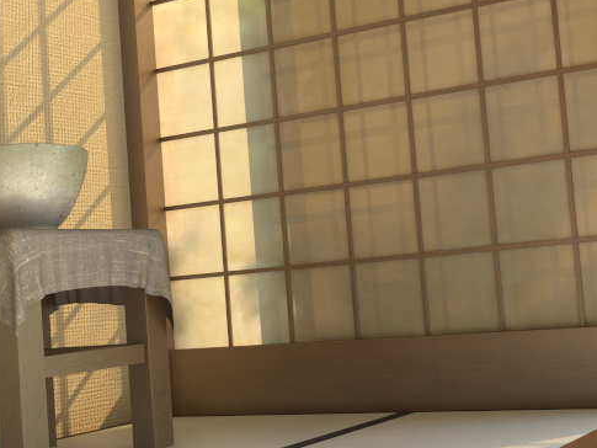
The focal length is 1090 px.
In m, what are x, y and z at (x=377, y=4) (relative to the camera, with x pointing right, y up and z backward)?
(0.25, 0.71, -3.50)

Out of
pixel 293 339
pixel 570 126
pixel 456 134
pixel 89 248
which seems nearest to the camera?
pixel 89 248

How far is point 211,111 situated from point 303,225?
0.56 metres

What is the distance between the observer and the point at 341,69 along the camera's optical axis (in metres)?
3.57

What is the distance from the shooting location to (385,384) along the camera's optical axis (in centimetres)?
341

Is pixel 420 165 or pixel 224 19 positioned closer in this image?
pixel 420 165

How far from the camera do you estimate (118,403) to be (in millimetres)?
3813

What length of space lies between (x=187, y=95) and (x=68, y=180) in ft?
3.53

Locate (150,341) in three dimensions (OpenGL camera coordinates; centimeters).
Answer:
(-39, -32, -301)

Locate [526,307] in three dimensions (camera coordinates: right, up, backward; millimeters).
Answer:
(676, -248, -3201)

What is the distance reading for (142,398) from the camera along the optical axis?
3.01m

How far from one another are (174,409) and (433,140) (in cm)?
134

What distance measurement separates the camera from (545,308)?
3168 mm

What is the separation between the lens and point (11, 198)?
9.39ft

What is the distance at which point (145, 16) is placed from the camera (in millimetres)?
4000

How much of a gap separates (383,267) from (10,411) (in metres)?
1.29

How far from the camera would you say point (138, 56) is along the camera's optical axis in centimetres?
395

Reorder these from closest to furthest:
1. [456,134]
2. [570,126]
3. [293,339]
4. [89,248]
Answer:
1. [89,248]
2. [570,126]
3. [456,134]
4. [293,339]

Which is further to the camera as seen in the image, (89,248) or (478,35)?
(478,35)

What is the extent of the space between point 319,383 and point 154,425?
0.72 m

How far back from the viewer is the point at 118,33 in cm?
399

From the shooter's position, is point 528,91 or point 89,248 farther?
point 528,91

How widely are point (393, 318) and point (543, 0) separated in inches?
42.9
